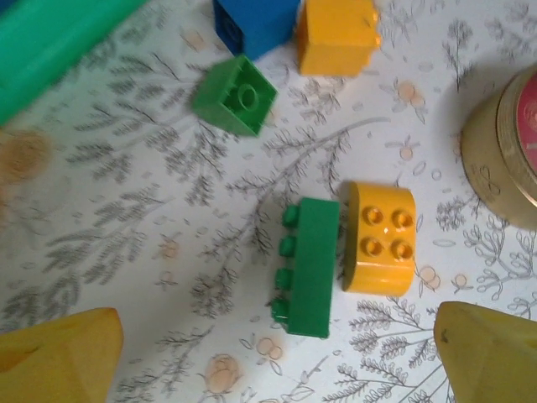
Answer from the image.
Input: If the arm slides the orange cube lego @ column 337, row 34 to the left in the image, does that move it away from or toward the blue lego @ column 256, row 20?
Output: toward
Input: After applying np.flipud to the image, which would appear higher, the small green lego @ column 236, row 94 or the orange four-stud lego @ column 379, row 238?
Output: the orange four-stud lego
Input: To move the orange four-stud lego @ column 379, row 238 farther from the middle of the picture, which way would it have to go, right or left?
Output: right
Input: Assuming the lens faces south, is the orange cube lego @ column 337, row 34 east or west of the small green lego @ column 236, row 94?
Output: west
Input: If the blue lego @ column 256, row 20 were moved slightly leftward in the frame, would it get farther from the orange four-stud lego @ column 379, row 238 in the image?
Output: yes
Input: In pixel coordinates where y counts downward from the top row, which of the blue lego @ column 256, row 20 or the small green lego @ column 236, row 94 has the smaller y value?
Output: the blue lego
